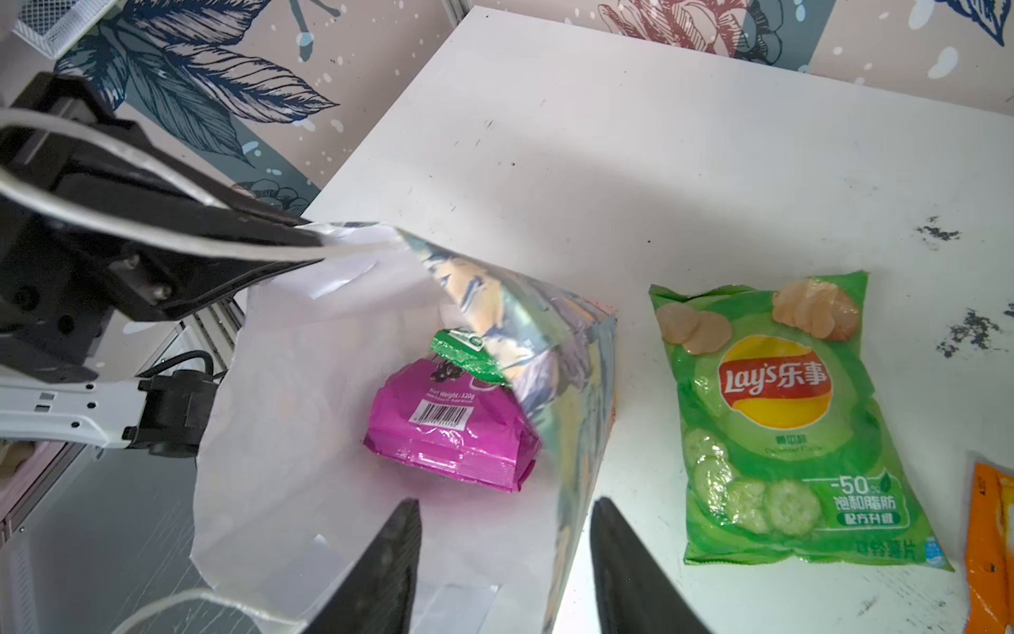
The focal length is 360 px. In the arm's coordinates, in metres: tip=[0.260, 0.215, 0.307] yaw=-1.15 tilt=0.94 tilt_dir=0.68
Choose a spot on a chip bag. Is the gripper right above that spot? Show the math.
Chip bag: pixel (800, 487)
Spot straight below the gripper: (604, 497)
Offset right in the picture ≈ 0.147 m
Offset up in the picture ≈ 0.009 m
Picture right, in the arm's axes = (cos(yaw), sin(yaw)) = (cos(-1.15), sin(-1.15)) = (0.408, -0.913)
Picture up, in the arm's axes = (-sin(yaw), cos(yaw)) = (0.913, 0.408)
Move = offset right × picture right + offset up × picture up = 0.147 × (0.408, -0.913) + 0.009 × (0.913, 0.408) = (0.068, -0.131) m
Target = tip + move = (0.260, 0.215) + (0.068, -0.131) = (0.328, 0.084) m
Length of the move = √(0.068² + (-0.131)²) = 0.148 m
Lined up (within 0.02 m)? 0.148 ≥ 0.02, so no
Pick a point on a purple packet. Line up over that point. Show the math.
Purple packet: pixel (449, 423)
Spot straight below the gripper: (604, 497)
Offset right in the picture ≈ -0.099 m
Offset up in the picture ≈ 0.048 m
Picture right, in the arm's axes = (cos(yaw), sin(yaw)) = (cos(-1.15), sin(-1.15)) = (0.408, -0.913)
Picture up, in the arm's axes = (-sin(yaw), cos(yaw)) = (0.913, 0.408)
Move = offset right × picture right + offset up × picture up = -0.099 × (0.408, -0.913) + 0.048 × (0.913, 0.408) = (0.003, 0.110) m
Target = tip + move = (0.260, 0.215) + (0.003, 0.110) = (0.263, 0.325) m
Length of the move = √(0.003² + 0.110²) = 0.110 m
Already lined up (within 0.02 m)? 0.110 ≥ 0.02, so no
